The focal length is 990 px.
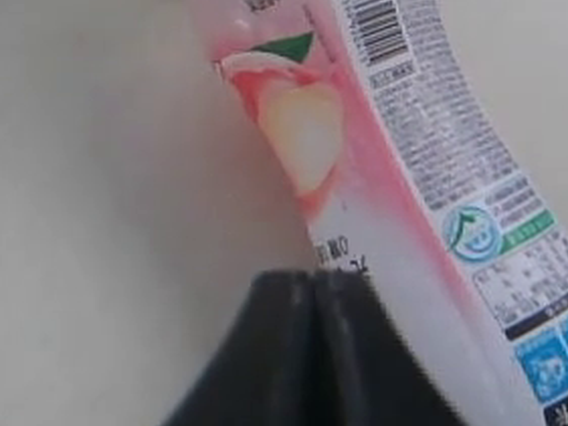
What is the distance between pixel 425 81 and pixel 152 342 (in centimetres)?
10.4

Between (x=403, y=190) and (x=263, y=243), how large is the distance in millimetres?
64

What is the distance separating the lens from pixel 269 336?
0.329 ft

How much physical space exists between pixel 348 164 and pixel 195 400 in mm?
158

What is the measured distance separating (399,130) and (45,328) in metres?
0.111

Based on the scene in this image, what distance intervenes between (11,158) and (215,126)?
0.191 ft

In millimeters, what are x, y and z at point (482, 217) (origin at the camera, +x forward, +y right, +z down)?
(238, 47, 1)

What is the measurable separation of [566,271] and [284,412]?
16.8 cm

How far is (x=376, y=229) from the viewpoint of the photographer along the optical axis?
241mm

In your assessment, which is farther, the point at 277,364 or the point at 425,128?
the point at 425,128

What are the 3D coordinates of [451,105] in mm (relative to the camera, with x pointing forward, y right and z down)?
(246, 42, -27)

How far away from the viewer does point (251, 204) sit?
0.959ft

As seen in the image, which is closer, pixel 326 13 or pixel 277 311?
pixel 277 311

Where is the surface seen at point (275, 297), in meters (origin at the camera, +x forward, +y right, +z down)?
(0.109, -0.001, 0.009)

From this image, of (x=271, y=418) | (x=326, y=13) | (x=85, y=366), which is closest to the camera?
(x=271, y=418)

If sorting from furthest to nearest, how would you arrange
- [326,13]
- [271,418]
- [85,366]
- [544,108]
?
[544,108], [85,366], [326,13], [271,418]

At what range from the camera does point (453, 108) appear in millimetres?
247

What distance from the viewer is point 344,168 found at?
244mm

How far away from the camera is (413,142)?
0.240 m

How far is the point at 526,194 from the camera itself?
247 millimetres

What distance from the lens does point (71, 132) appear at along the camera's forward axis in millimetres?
286

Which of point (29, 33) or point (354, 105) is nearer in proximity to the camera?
point (354, 105)

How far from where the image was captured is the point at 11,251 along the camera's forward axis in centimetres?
27.8
